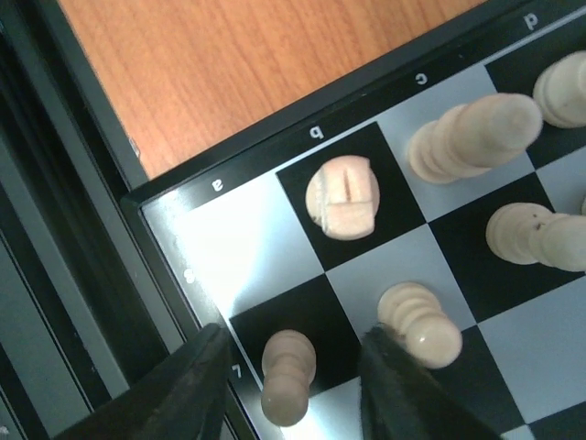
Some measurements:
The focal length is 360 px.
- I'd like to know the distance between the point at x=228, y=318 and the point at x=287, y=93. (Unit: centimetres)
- The segment joining the point at x=228, y=318 and the point at x=287, y=93 has a length of 7.3 centimetres.
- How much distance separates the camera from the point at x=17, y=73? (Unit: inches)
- From the viewpoint of this photo, the point at x=17, y=73 is 5.8 inches away.
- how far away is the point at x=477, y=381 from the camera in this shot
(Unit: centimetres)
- The distance between the lens and the point at x=477, y=381 is 10.0 centimetres.
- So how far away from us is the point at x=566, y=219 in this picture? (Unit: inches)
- The distance from the camera to the point at x=566, y=219 is 2.9 inches.
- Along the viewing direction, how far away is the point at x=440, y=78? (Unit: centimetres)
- The camera is separated from the point at x=440, y=78 by 9.6 centimetres.
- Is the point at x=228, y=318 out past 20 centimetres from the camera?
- no
